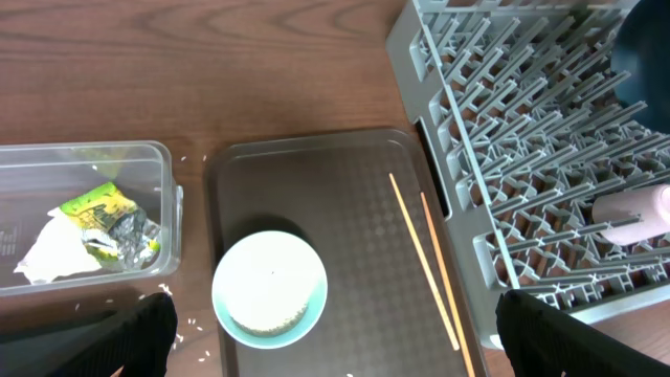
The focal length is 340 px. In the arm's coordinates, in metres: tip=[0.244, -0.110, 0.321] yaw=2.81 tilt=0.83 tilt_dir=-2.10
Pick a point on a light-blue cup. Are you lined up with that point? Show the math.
Light-blue cup: at (280, 340)
Where the gripper would land if lowered vertically: (277, 311)
Offset right in the image ≈ 0.004 m
Offset up in the image ≈ -0.029 m
Image right, in the arm's axes = (cos(yaw), sin(yaw)) = (cos(2.81), sin(2.81)) = (-0.946, 0.326)
Image up, in the arm's axes = (-sin(yaw), cos(yaw)) = (-0.326, -0.946)
Move = offset right * image right + offset up * image up = 0.004 * (-0.946, 0.326) + (-0.029) * (-0.326, -0.946) = (0.006, 0.029) m
Goal = tip + move = (0.244, -0.110) + (0.006, 0.029) = (0.250, -0.081) m
Length of the move = sqrt(0.006^2 + 0.029^2) = 0.030 m
Lined up (within 0.02 m)? 0.030 >= 0.02, so no
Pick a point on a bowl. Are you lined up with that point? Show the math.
Bowl: at (241, 263)
Where the gripper would land if lowered vertically: (277, 311)
Offset right in the image ≈ -0.043 m
Offset up in the image ≈ 0.050 m
Image right, in the arm's axes = (cos(yaw), sin(yaw)) = (cos(2.81), sin(2.81)) = (-0.946, 0.326)
Image up, in the arm's axes = (-sin(yaw), cos(yaw)) = (-0.326, -0.946)
Move = offset right * image right + offset up * image up = -0.043 * (-0.946, 0.326) + 0.050 * (-0.326, -0.946) = (0.024, -0.061) m
Goal = tip + move = (0.244, -0.110) + (0.024, -0.061) = (0.268, -0.171) m
Length of the move = sqrt(0.024^2 + (-0.061)^2) = 0.066 m
Lined up (within 0.02 m)? 0.066 >= 0.02, so no
